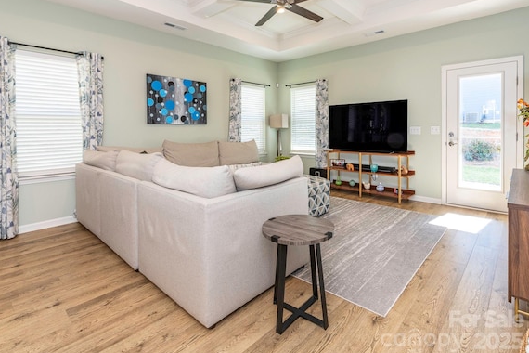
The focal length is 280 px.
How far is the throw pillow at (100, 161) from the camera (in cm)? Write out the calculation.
Endpoints: (82, 155), (115, 161)
Actual size ≈ 37.0 cm
Size in the image = √((115 − 82)² + (161 − 155)²) = 34 px
Depth = focal length × actual size / size in the image = 280 × 37.0 / 34 = 304.7 cm
